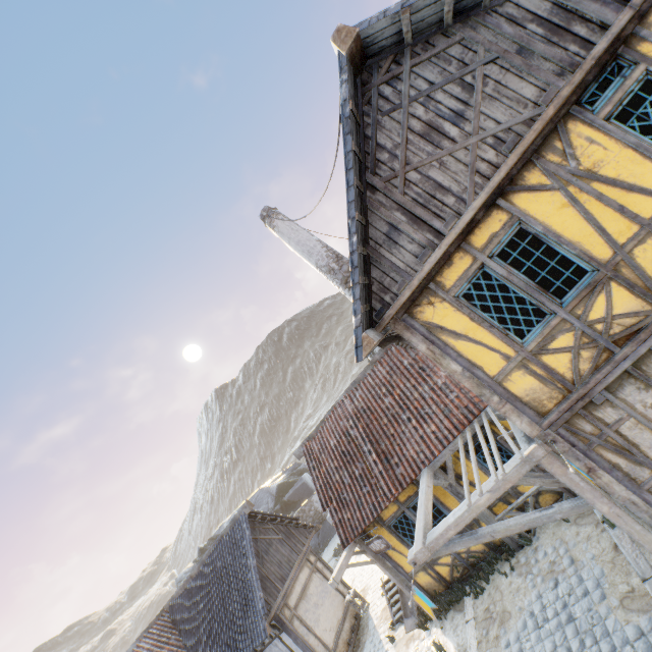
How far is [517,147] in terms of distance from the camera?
457 cm

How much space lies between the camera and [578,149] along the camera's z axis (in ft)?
15.1

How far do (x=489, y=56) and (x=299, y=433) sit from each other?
72908 millimetres

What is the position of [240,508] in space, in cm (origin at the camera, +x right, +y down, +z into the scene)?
(-334, 717, 1278)

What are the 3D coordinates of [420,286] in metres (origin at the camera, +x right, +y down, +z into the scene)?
(1.58, -0.66, 5.46)

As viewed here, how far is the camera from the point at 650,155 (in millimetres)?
4324

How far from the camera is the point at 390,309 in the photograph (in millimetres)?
5406

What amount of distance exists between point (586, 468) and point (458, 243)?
3.99 m

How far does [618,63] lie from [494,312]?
359 centimetres

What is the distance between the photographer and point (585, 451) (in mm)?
5004

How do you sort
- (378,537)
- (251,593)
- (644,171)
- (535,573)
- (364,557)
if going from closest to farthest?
(644,171)
(535,573)
(378,537)
(251,593)
(364,557)

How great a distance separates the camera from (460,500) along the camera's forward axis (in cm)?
845

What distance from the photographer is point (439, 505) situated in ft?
29.5

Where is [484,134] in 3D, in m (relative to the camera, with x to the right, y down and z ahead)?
(2.28, -2.75, 4.69)

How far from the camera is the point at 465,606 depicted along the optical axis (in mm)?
8367

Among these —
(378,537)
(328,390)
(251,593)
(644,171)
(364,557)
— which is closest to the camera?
(644,171)

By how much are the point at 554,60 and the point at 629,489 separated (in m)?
6.18

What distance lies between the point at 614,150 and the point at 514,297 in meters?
2.30

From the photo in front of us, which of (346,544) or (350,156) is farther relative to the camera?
(346,544)

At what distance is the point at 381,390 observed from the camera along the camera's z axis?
10625 mm

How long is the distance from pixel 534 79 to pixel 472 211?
1829 millimetres

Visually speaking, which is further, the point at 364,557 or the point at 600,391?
the point at 364,557
